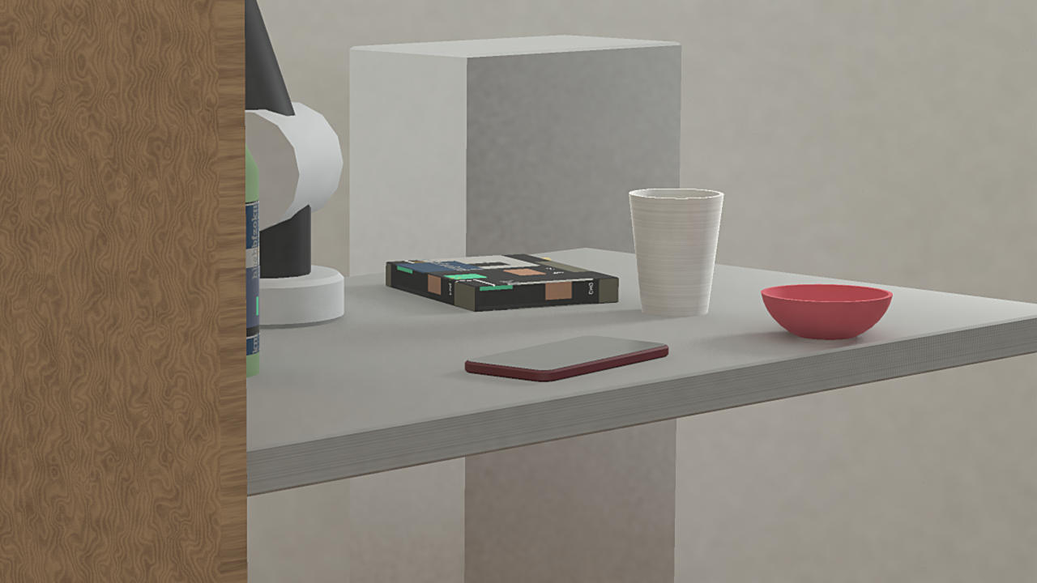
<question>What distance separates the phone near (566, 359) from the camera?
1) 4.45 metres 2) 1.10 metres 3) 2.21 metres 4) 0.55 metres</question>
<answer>3) 2.21 metres</answer>
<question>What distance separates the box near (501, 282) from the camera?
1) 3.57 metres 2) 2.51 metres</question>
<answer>2) 2.51 metres</answer>
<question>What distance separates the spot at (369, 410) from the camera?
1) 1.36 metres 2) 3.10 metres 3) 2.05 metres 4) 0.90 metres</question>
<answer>3) 2.05 metres</answer>
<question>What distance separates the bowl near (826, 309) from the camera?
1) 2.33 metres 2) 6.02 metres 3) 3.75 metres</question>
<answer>1) 2.33 metres</answer>
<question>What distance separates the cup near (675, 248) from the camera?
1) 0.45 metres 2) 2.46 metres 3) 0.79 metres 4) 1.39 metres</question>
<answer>2) 2.46 metres</answer>
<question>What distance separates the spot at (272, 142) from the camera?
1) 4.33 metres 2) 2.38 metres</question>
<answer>2) 2.38 metres</answer>
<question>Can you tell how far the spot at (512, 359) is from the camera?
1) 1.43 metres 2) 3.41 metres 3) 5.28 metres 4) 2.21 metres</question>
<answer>4) 2.21 metres</answer>
